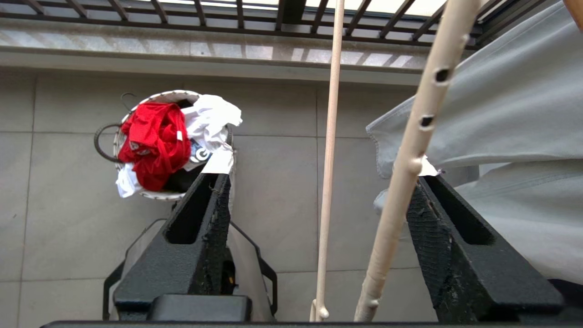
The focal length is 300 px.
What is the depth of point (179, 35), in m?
1.024
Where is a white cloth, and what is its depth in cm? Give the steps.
Pixel: (130, 187)
Endpoints: (122, 169), (132, 194)
Size in the image = √((132 - 122)² + (194 - 169)²) = 27 px
Actual size ≈ 8.5 cm
Depth = focal length · actual size / size in the image = 300 · 8.5 / 27 = 94.4 cm
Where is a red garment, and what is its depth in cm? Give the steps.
Pixel: (156, 146)
Endpoints: (130, 117), (182, 166)
Size in the image = √((182 - 130)² + (166 - 117)²) = 71 px
Actual size ≈ 21.2 cm
Depth = focal length · actual size / size in the image = 300 · 21.2 / 71 = 89.6 cm
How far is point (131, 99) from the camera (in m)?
1.244
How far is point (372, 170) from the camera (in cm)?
133.6
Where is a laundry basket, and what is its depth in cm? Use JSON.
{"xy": [169, 97], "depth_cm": 94.7}
